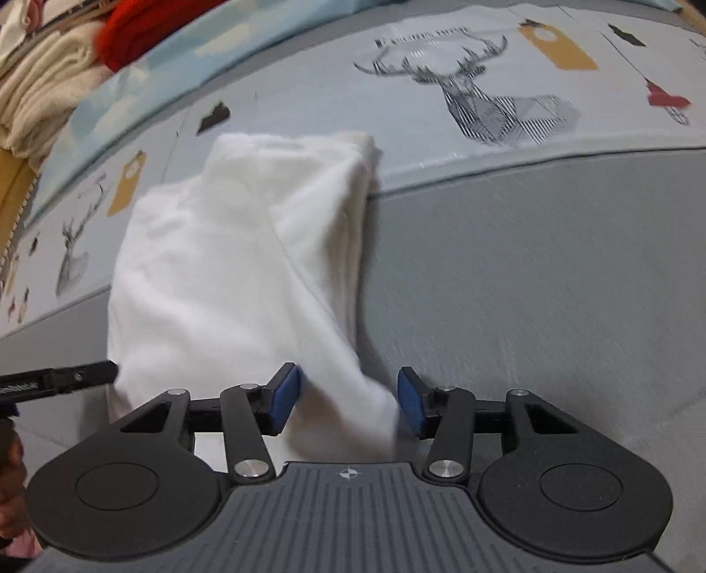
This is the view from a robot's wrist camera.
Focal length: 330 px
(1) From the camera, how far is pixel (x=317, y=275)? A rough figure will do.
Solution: 18 centimeters
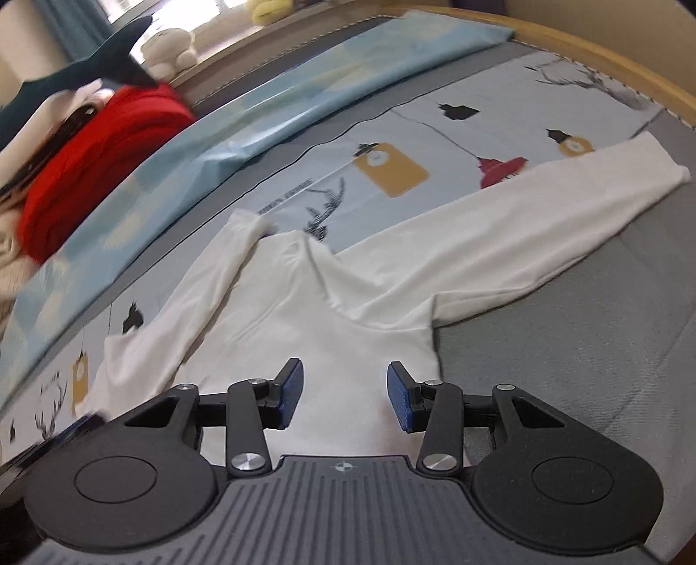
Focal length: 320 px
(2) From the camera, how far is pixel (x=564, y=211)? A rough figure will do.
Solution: 29 centimeters
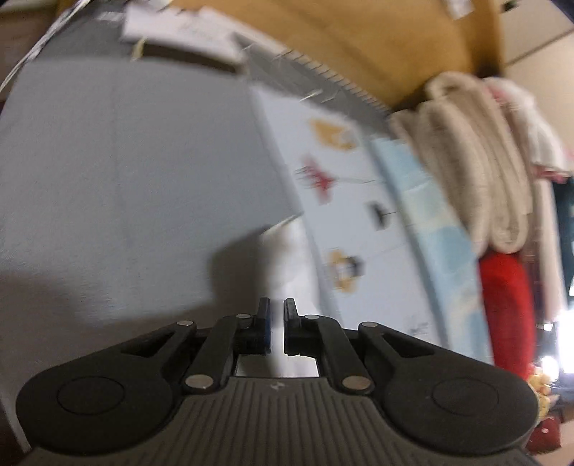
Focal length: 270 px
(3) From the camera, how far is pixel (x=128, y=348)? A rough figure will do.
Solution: 7 centimeters
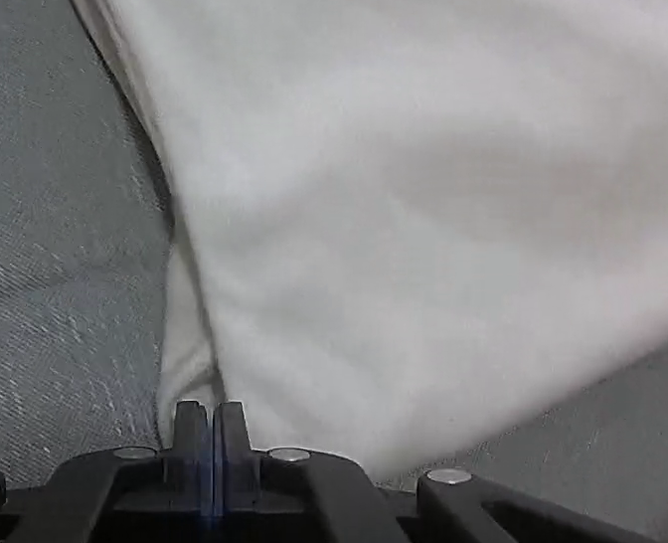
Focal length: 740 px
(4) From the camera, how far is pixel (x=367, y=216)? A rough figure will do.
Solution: 20 centimeters
